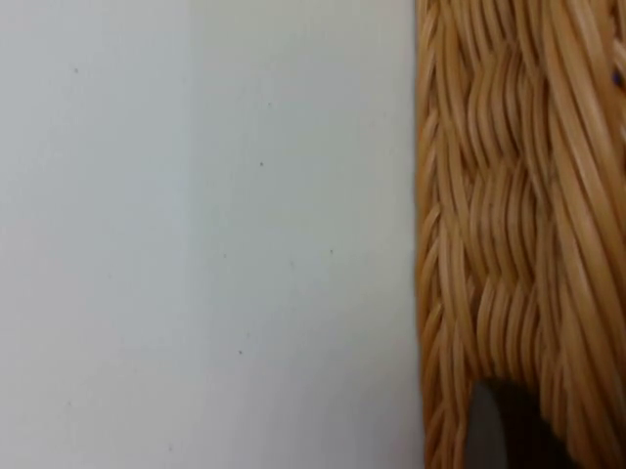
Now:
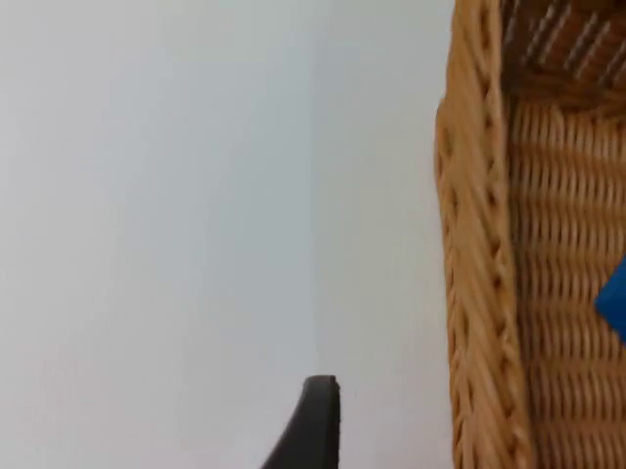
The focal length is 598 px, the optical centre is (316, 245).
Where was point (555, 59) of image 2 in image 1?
out of view
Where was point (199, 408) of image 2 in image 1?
out of view
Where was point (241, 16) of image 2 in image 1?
out of view
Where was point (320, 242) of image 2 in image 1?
out of view
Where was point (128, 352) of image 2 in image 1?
out of view
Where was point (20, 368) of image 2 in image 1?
out of view
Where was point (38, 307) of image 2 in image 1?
out of view
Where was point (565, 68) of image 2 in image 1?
out of view
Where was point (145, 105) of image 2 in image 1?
out of view
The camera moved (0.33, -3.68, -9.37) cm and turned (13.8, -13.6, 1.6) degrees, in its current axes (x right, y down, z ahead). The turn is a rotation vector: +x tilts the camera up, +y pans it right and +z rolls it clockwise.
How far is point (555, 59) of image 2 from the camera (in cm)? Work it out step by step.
Same point in image 1: out of view, so can't triangulate
Estimated depth ~ 28.6 cm
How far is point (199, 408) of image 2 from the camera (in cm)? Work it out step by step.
Same point in image 1: out of view, so can't triangulate
Estimated depth ~ 22.4 cm
